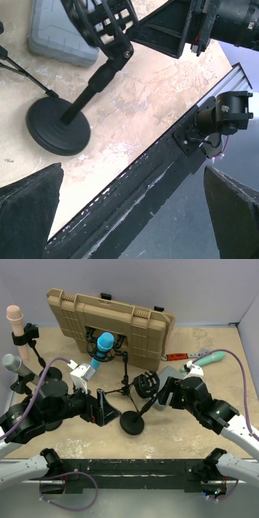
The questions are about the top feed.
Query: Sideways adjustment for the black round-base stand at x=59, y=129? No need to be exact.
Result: 0.14 meters to the left or so.
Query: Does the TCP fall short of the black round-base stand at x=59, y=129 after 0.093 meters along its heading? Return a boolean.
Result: true
